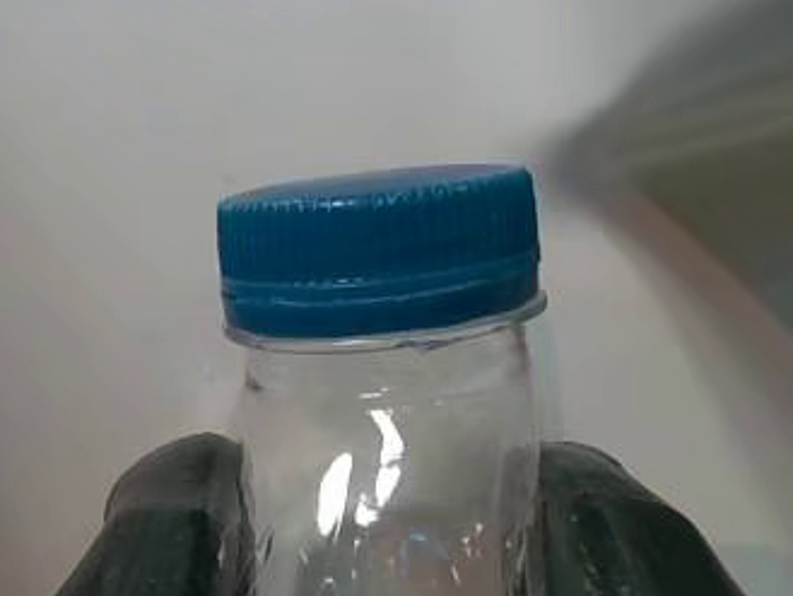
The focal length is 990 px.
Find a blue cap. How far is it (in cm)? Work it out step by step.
Position in the image: (379, 247)
Edge pixels: (219, 271), (538, 236)
Span in the image = √((538 − 219)² + (271 − 236)²) = 321 px
Real span ≈ 2.8 cm
Distance = focal length × real span / span in the image = 990 × 2.8 / 321 = 8.6 cm
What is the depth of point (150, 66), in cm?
10.3
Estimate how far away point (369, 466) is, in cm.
8.9
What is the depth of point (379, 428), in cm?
8.9
